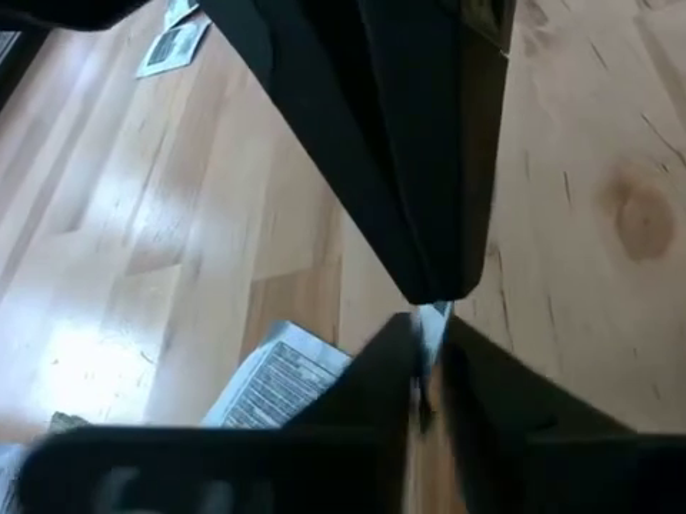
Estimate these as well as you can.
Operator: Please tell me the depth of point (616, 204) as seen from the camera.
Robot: 0.149 m.
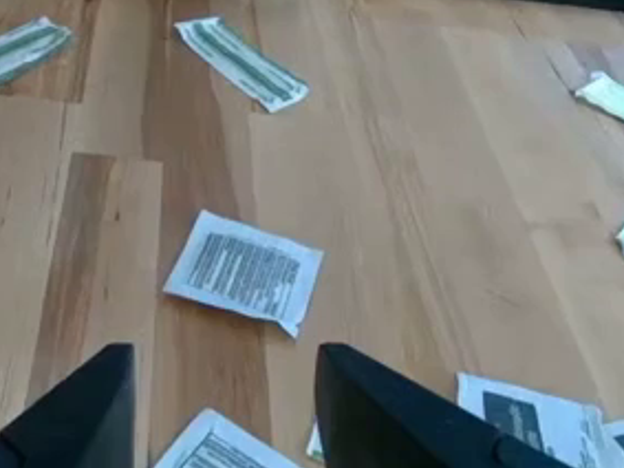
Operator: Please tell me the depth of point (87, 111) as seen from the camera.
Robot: 0.356 m.
